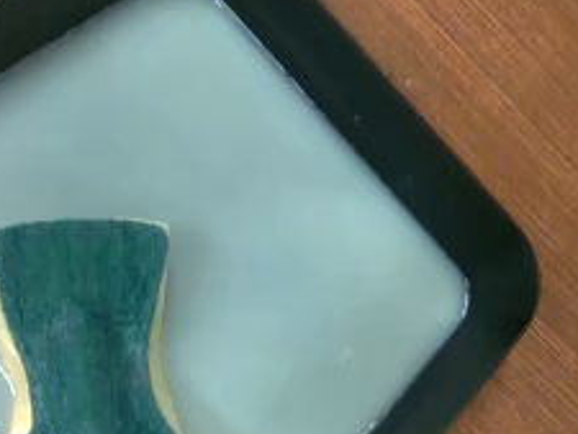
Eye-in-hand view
Q: What is the depth value of the spot at 263,98? Use millimeters.
A: roughly 314mm
Q: I'd like to know which is nearer the camera: the spot at 373,42 or the spot at 170,193.
A: the spot at 170,193
Q: Could you estimate how far the spot at 309,209 is from the camera? Use millimeters.
A: roughly 308mm
Q: How much is the distance from the spot at 73,14 to the spot at 373,42? Use millimeters.
A: roughly 117mm
Q: What's the straight distance from the spot at 309,209 over to the spot at 322,227? Use millimeters.
A: roughly 8mm
Q: How far from the camera would you say the spot at 73,14 is? Use millimeters.
A: roughly 292mm
